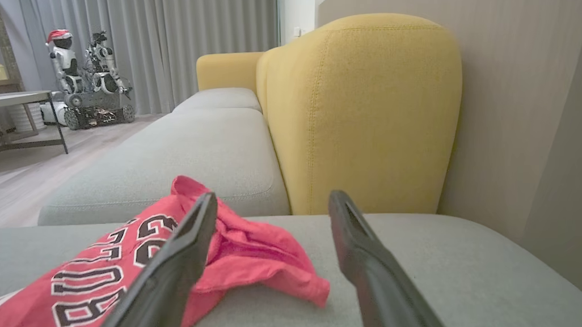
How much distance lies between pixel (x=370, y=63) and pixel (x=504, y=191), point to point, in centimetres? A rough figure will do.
31 cm

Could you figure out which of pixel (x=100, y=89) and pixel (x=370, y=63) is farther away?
Pixel (x=100, y=89)

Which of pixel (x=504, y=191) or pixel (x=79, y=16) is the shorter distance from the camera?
Pixel (x=504, y=191)

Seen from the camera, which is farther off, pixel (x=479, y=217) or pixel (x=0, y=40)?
Pixel (x=0, y=40)

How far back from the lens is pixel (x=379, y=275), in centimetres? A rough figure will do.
7 cm

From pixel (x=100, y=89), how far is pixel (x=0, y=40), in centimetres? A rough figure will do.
99 cm

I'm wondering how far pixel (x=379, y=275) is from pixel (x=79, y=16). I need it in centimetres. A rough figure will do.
428 cm

